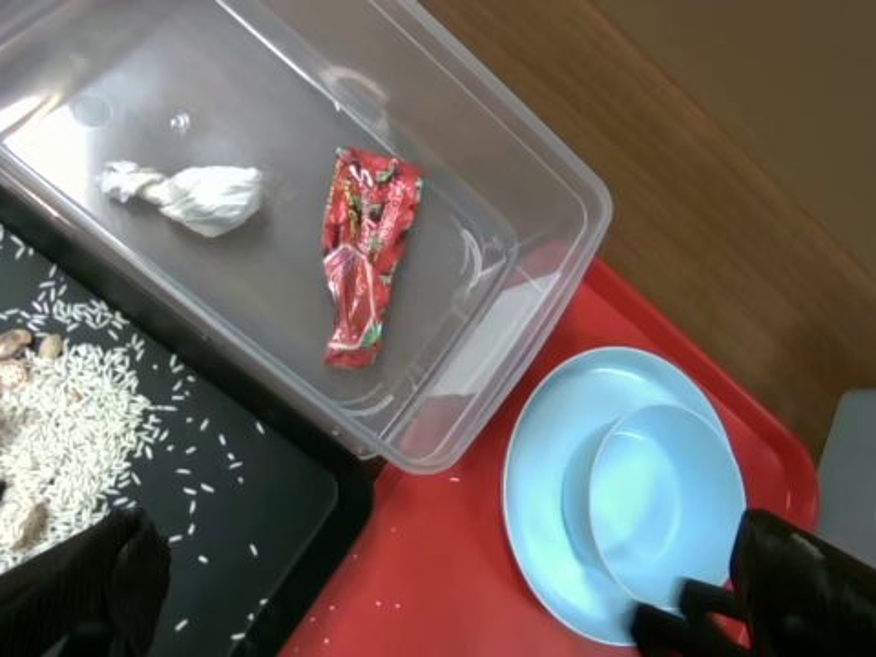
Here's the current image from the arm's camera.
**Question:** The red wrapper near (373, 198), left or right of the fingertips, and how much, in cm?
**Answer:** Best guess: 4.7 cm to the left.

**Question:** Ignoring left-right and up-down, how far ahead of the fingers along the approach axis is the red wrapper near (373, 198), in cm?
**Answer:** 28.8 cm forward.

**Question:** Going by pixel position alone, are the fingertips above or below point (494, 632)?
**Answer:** In the photo, the fingertips are above point (494, 632).

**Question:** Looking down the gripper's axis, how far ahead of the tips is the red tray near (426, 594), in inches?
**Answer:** Something like 6.5 in.

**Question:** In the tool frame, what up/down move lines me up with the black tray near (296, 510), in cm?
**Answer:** You'd move 15.5 cm down.

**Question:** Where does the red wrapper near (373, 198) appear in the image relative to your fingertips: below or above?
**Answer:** The red wrapper near (373, 198) appears above the fingertips in the image.

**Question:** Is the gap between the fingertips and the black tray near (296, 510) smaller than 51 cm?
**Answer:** Yes

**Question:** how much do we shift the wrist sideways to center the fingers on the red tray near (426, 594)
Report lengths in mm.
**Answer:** Something like 13 mm to the left.

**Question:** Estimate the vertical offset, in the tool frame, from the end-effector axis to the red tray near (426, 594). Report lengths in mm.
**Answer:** The gripper should go 211 mm down.

